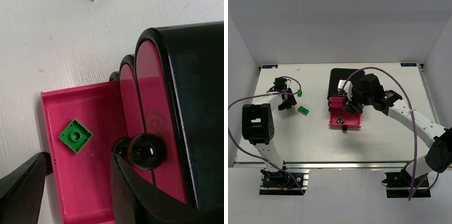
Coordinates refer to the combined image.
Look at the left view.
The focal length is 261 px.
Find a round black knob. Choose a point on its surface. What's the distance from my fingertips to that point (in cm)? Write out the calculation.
Where the fingertips would meet: at (77, 160), depth ≈ 14.9 cm
Round black knob: at (147, 152), depth ≈ 20.3 cm
Ahead = object depth − fingertip depth = 20.3 − 14.9 = 5.4 cm
Right of the fingertips ≈ 5.3 cm
Down from the fingertips ≈ 0.0 cm
Total distance = √(ahead² + right² + down²) = √(5.4² + 5.3² + 0.0²) = 7.6 cm
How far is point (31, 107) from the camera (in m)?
0.35
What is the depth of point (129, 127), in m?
0.29
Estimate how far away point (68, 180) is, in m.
0.34
